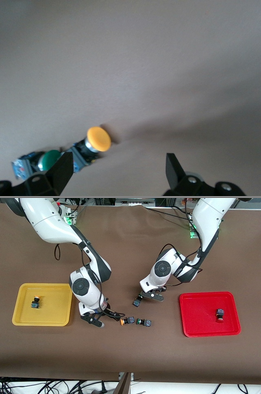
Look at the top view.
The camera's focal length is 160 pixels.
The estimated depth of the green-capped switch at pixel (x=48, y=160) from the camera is 23.3 centimeters.
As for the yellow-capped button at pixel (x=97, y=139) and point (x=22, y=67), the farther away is point (x=22, y=67).
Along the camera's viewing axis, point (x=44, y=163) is 22.9 centimeters out.
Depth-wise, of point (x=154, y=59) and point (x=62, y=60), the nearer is point (x=154, y=59).
